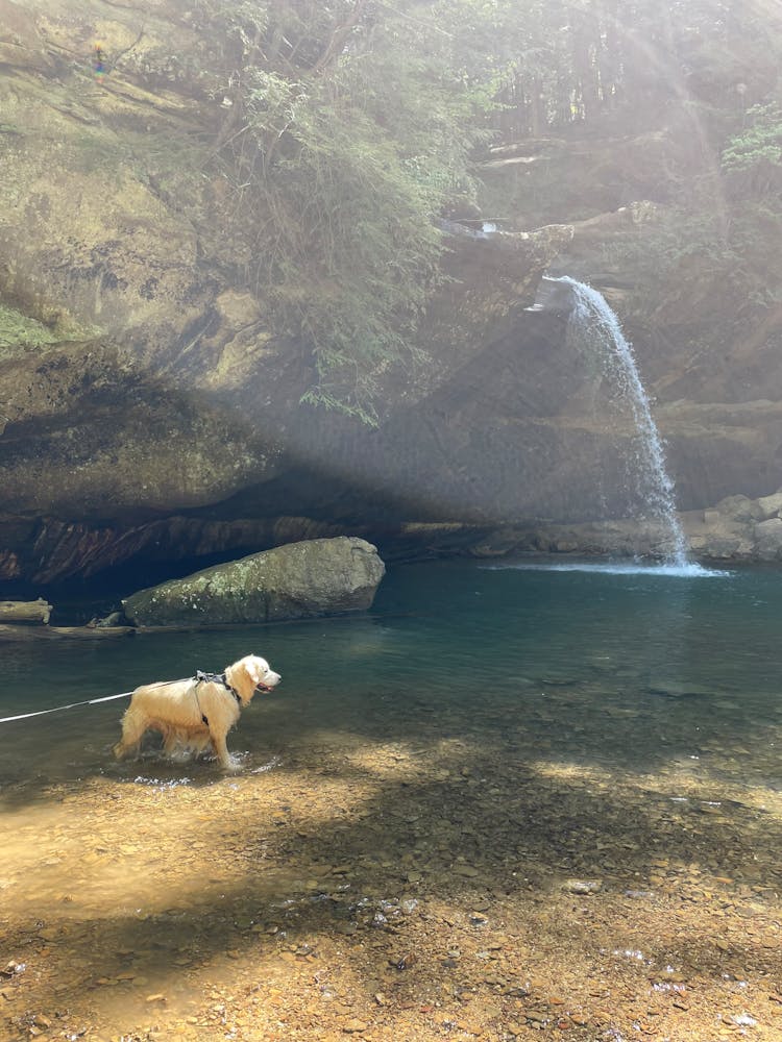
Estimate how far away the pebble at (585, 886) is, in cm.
454.3
